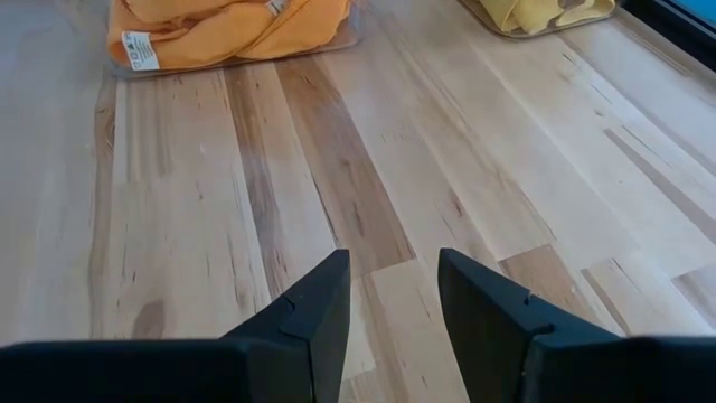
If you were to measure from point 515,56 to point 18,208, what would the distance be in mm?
405

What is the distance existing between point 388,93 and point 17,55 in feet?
1.125

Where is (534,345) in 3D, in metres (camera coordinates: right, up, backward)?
(0.027, -0.023, -0.057)

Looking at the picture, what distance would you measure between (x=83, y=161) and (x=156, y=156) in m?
0.052

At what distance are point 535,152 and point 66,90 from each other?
385 mm

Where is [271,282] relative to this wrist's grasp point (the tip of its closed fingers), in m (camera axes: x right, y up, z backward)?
(-0.066, -0.028, -0.103)

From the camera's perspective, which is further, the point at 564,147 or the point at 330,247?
the point at 564,147

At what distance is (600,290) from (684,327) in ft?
0.144

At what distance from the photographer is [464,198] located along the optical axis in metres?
0.245

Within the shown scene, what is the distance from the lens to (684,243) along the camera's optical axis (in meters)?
0.227

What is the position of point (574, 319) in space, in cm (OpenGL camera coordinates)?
(3.8, -2.1, -6.5)

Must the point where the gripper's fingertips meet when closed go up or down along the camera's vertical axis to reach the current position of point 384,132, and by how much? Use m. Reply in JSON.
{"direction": "up", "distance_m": 0.072}

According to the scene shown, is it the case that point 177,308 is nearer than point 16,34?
Yes

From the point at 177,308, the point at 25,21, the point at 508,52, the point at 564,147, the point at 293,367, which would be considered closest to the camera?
the point at 293,367

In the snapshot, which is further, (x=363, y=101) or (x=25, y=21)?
(x=25, y=21)

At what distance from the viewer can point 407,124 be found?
0.932 ft

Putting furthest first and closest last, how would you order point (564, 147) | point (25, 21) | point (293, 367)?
1. point (25, 21)
2. point (564, 147)
3. point (293, 367)

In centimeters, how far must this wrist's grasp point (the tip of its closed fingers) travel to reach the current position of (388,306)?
10.3

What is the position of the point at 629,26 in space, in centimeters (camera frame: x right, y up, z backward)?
(26.3, 17.7, -36.0)

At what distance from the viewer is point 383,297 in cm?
20.7

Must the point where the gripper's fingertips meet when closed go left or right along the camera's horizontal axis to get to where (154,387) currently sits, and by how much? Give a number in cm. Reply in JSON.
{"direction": "left", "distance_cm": 3.1}

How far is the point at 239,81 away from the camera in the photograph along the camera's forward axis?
1.023 ft

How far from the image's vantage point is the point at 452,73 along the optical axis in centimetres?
31.9

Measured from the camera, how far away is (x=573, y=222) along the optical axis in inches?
9.25

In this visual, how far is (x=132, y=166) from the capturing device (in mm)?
259

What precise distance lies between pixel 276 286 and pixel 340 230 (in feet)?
0.169

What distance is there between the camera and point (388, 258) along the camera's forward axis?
0.724ft
